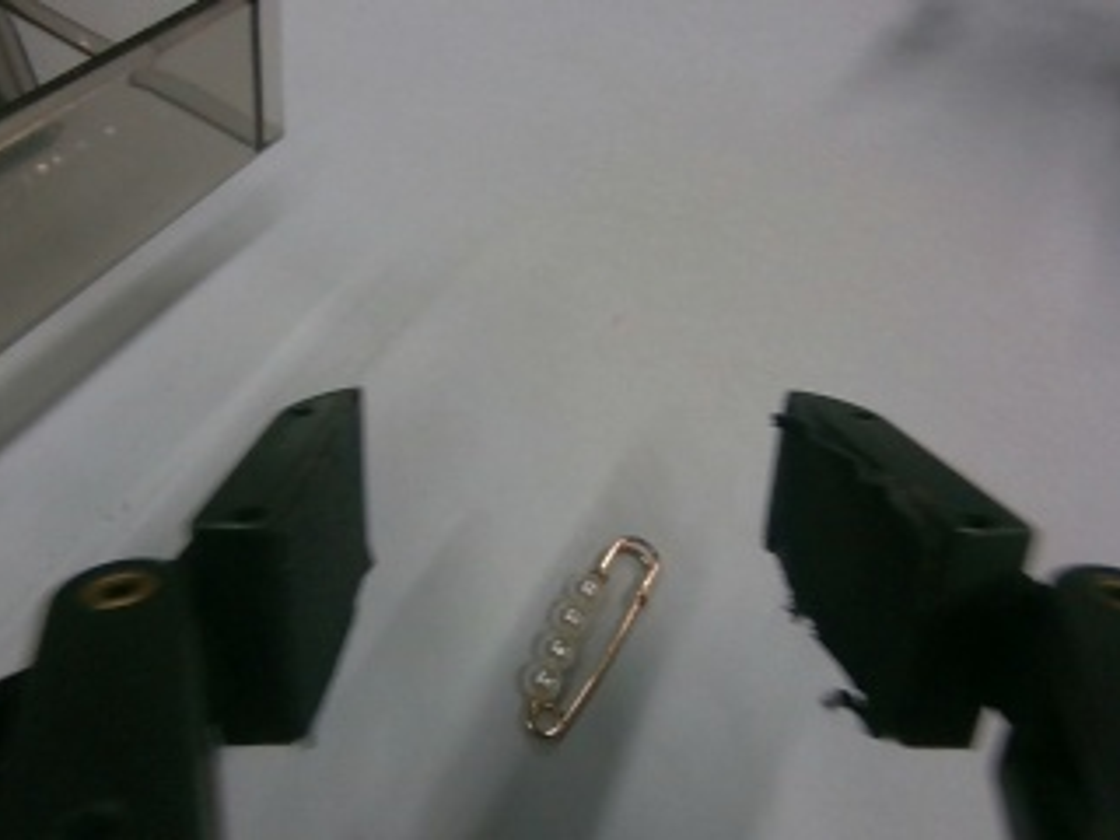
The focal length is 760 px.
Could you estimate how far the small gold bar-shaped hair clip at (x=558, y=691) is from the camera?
Estimated at 119 millimeters.
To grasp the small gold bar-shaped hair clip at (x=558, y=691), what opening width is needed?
I'd put it at 12 millimeters.
